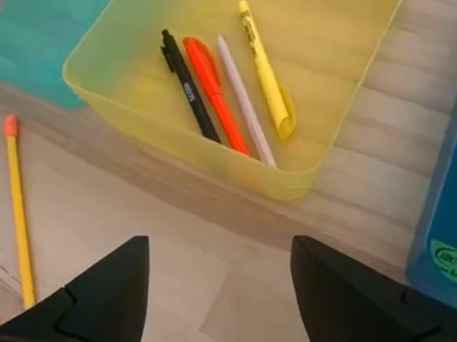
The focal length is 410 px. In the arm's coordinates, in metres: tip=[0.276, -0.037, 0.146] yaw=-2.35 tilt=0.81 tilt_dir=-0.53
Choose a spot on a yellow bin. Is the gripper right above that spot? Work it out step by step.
Yellow bin: pixel (342, 29)
Where the gripper would land: (272, 313)
Gap right in the picture: about 0.072 m
Gap up in the picture: about 0.217 m
Picture right, in the arm's axes = (cos(yaw), sin(yaw)) = (cos(-2.35), sin(-2.35)) = (-0.703, -0.711)
Picture up, in the arm's axes = (-sin(yaw), cos(yaw)) = (0.711, -0.703)
Move = gap right * picture right + gap up * picture up = 0.072 * (-0.703, -0.711) + 0.217 * (0.711, -0.703) = (0.104, -0.204) m
Target = tip + move = (0.276, -0.037) + (0.104, -0.204) = (0.380, -0.241) m
Distance to move = sqrt(0.104^2 + (-0.204)^2) = 0.229 m
Lined up (within 0.02 m)? 0.229 >= 0.02, so no
